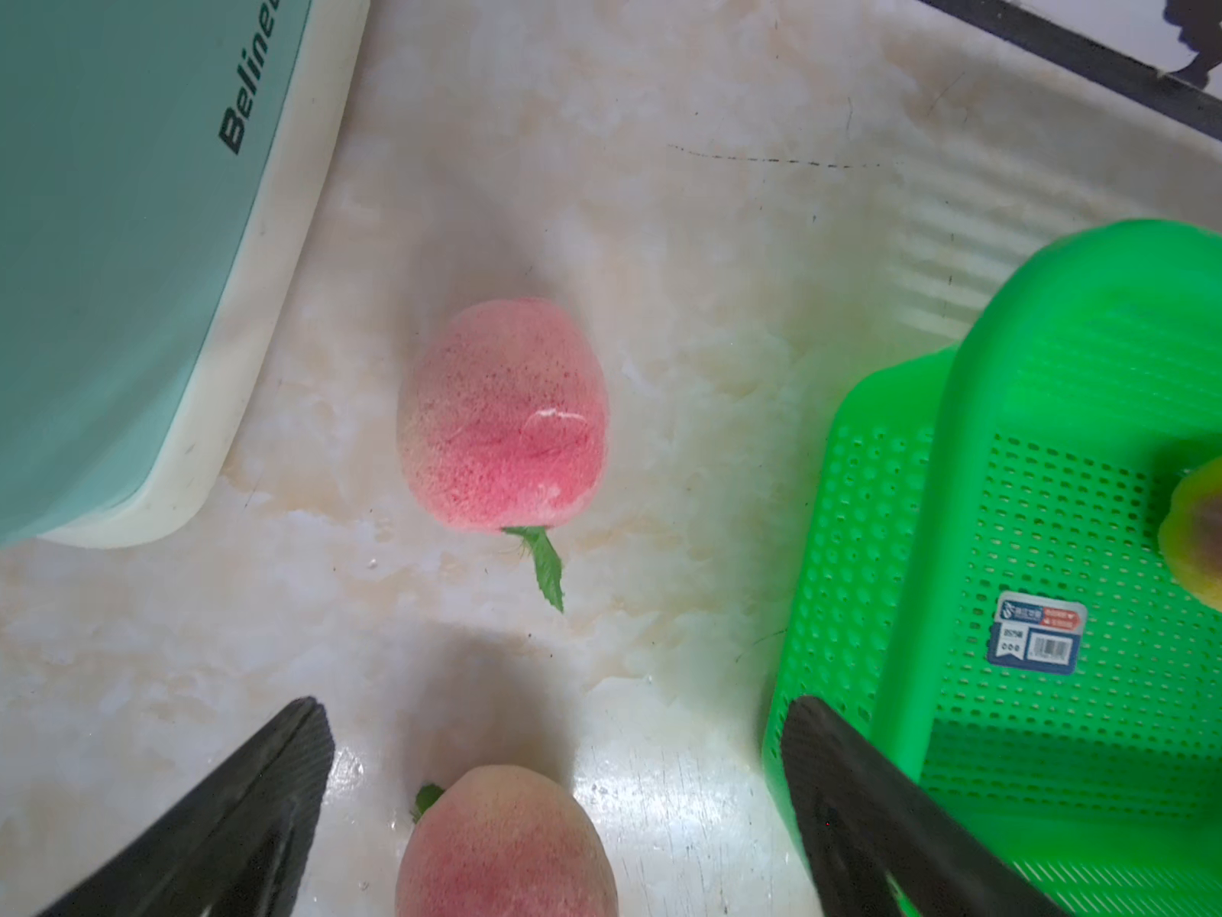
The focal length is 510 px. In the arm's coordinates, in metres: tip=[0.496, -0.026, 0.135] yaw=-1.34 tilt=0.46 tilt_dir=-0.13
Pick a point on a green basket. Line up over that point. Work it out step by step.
Green basket: pixel (1010, 456)
Where the gripper would land: (498, 564)
Error right in the image ≈ 0.240 m
Error up in the image ≈ 0.038 m
Image right, in the arm's axes = (cos(yaw), sin(yaw)) = (cos(-1.34), sin(-1.34)) = (0.229, -0.973)
Image up, in the arm's axes = (-sin(yaw), cos(yaw)) = (0.973, 0.229)
Move = error right × image right + error up × image up = 0.240 × (0.229, -0.973) + 0.038 × (0.973, 0.229) = (0.092, -0.225) m
New position = tip + move = (0.496, -0.026) + (0.092, -0.225) = (0.588, -0.251) m
Distance to move = √(0.092² + (-0.225)²) = 0.243 m
Lined up already (within 0.02 m)? 0.243 ≥ 0.02, so no
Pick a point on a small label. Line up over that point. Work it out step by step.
Small label: pixel (1035, 625)
Where the gripper would land: (498, 564)
Error right in the image ≈ 0.262 m
Error up in the image ≈ -0.040 m
Image right, in the arm's axes = (cos(yaw), sin(yaw)) = (cos(-1.34), sin(-1.34)) = (0.229, -0.973)
Image up, in the arm's axes = (-sin(yaw), cos(yaw)) = (0.973, 0.229)
Move = error right × image right + error up × image up = 0.262 × (0.229, -0.973) + (-0.040) × (0.973, 0.229) = (0.021, -0.264) m
New position = tip + move = (0.496, -0.026) + (0.021, -0.264) = (0.517, -0.290) m
Distance to move = √(0.021² + (-0.264)²) = 0.265 m
Lined up already (within 0.02 m)? 0.265 ≥ 0.02, so no
